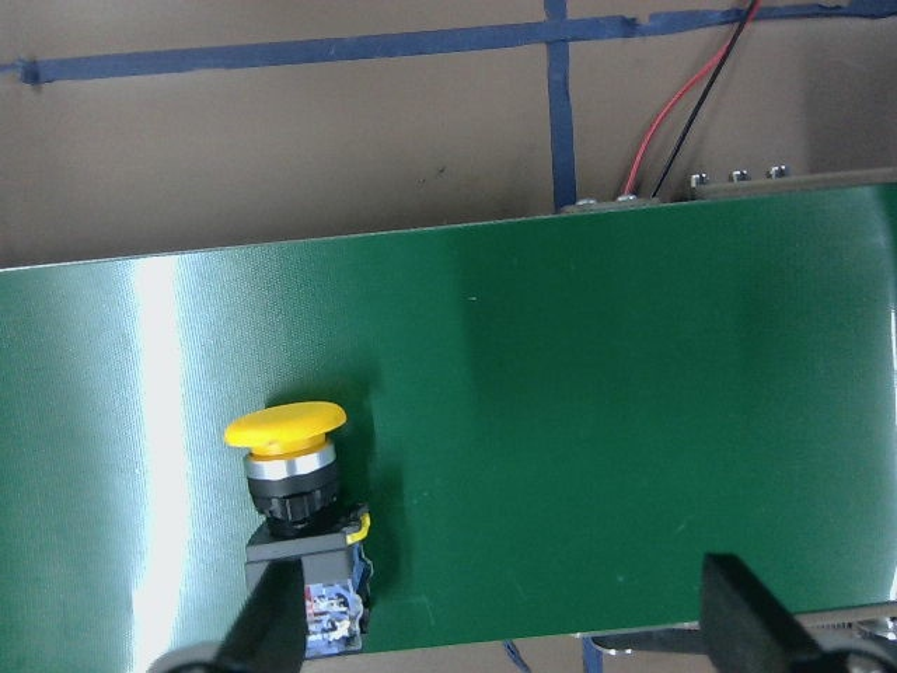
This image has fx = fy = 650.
Where does the yellow button at column 302, row 520 sit, left or right, with respect to the gripper?
left

gripper pushed 2 cm where it points... still short of the yellow button at column 302, row 520?
yes

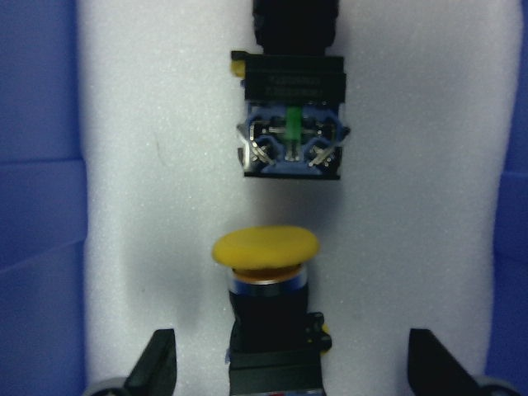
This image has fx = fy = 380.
Where does the yellow button at column 266, row 252 sit, left or right, with respect to the gripper?
left

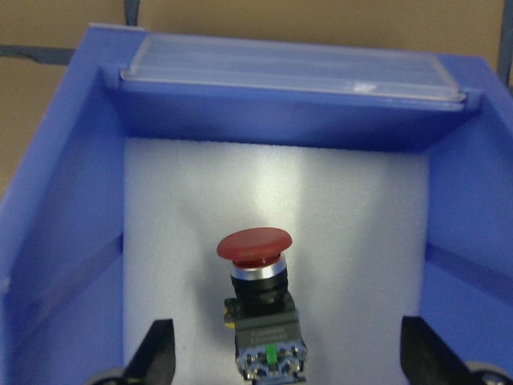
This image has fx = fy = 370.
Where does the red button at column 258, row 301 sit, left or right, with respect to the gripper?
left

